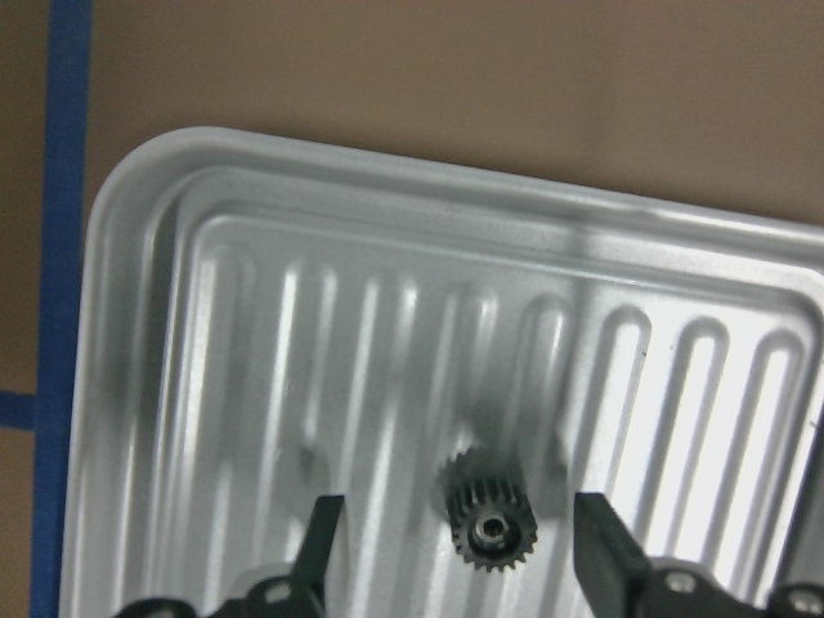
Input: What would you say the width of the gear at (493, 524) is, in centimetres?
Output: 2.1 centimetres
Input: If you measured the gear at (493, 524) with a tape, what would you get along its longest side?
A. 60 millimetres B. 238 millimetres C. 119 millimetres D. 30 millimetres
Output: D
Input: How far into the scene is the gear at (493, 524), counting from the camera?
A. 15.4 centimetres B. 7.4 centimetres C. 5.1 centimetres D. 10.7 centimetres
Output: A
